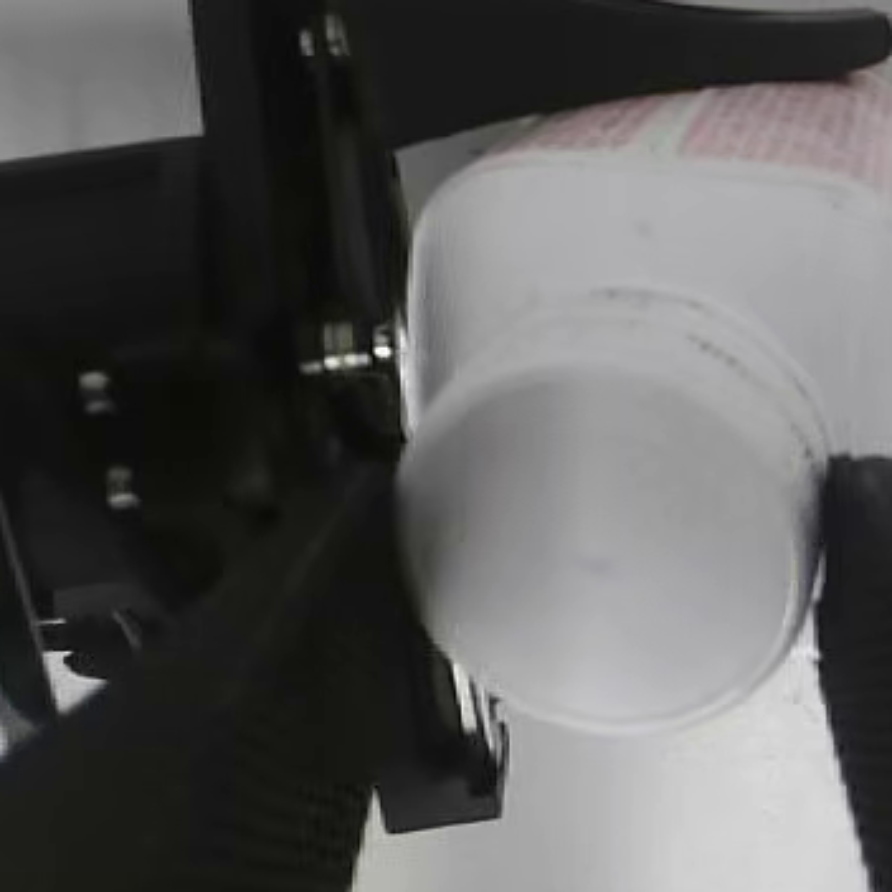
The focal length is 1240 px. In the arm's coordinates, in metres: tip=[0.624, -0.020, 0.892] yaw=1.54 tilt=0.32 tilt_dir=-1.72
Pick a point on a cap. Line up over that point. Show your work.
Cap: pixel (601, 548)
Where the gripper would land: (614, 553)
Gap right in the picture ≈ 0.003 m
Gap up in the picture ≈ 0.009 m
Picture right, in the arm's axes = (cos(yaw), sin(yaw)) = (cos(1.54), sin(1.54)) = (0.031, 1.000)
Picture up, in the arm's axes = (-sin(yaw), cos(yaw)) = (-1.000, 0.031)
Move = gap right * picture right + gap up * picture up = 0.003 * (0.031, 1.000) + 0.009 * (-1.000, 0.031) = (-0.009, 0.003) m
Target = tip + move = (0.624, -0.020) + (-0.009, 0.003) = (0.615, -0.017) m
Length of the move = sqrt((-0.009)^2 + 0.003^2) = 0.009 m
Lined up before the move (within 0.02 m)? 0.009 < 0.02, so yes
